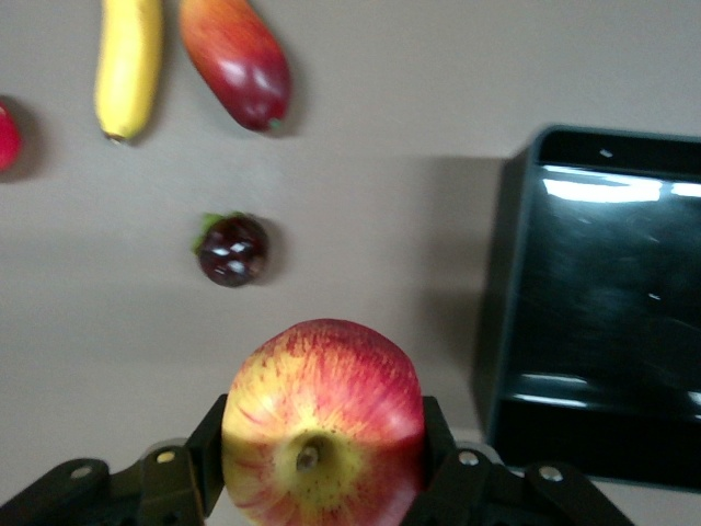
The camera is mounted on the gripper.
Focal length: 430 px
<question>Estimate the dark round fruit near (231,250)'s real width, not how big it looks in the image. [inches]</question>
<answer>about 2.3 inches</answer>
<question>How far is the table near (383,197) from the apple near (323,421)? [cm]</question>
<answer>about 28.0 centimeters</answer>
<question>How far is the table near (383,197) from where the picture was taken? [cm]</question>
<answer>about 37.8 centimeters</answer>
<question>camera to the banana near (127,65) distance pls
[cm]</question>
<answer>about 33.2 centimeters</answer>
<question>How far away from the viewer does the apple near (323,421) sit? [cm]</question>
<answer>about 12.2 centimeters</answer>
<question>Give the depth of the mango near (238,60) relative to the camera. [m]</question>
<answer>about 0.311 meters</answer>
